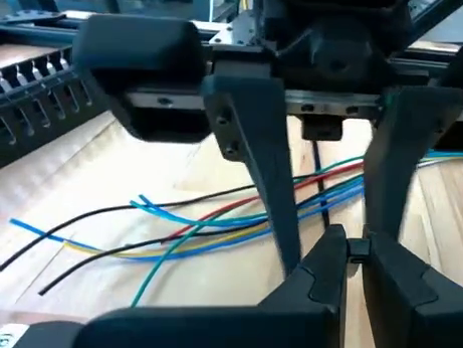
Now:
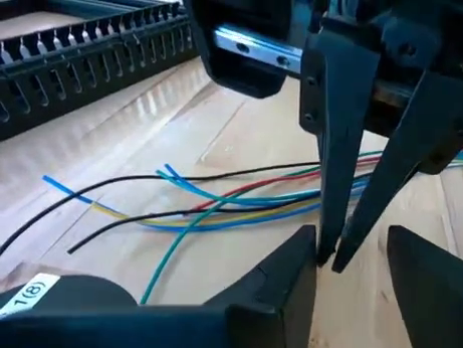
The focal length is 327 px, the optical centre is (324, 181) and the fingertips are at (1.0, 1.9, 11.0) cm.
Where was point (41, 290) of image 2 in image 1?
[10, 341]
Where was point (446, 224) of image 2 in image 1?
[426, 224]
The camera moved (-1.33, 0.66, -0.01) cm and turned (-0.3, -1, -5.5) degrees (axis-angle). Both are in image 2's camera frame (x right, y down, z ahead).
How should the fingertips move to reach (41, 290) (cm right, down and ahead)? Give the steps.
In image 1: (10, 341)
Lens distortion: small
Corrected for the turn = (10, 341) rotated by (0.3, 1, 5.5) degrees = (8, 306)
Parallax in x = 8 − 41 = -33 px
Pixels from centre = 8 − 324 = -316 px
Depth = (focal length × move right − pixels from centre × move ahead) ÷ parallax = (327 × (-1.33) − (-316) × (-0.01)) ÷ (-33) = (-434.91 − 3.16) ÷ (-33) = -438.07 ÷ (-33) = 13.3 cm
Right of the camera ≈ -11.7 cm
Down from the camera ≈ 4.5 cm
From the fingertips = (right, down, depth) − fingertips = (-11.7, 4.5, 13.3) − (1.0, 1.9, 11.0) = (-12.7, 2.6, 2.3) cm
Between the fingers? no
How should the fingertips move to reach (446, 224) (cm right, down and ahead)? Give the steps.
In image 1: (426, 224)
Lens distortion: small
Corrected for the turn = (426, 224) rotated by (0.3, 1, 5.5) degrees = (428, 232)
Parallax in x = 428 − 446 = -18 px
Pixels from centre = 428 − 324 = 104 px
Depth = (focal length × move right − pixels from centre × move ahead) ÷ parallax = (327 × (-1.33) − 104 × (-0.01)) ÷ (-18) = (-434.91 − (-1.04)) ÷ (-18) = -433.87 ÷ (-18) = 24.1 cm
Right of the camera = (x − centre x) × depth ÷ focal length = (446 − 324) × 24.1 ÷ 327 = 9.0 cm
Down from the camera = (y − centre y) × depth ÷ focal length = (224 − 181) × 24.1 ÷ 327 = 3.2 cm
From the fingertips = (right, down, depth) − fingertips = (9.0, 3.2, 24.1) − (1.0, 1.9, 11.0) = (8.0, 1.3, 13.1) cm
Between the fingers? no
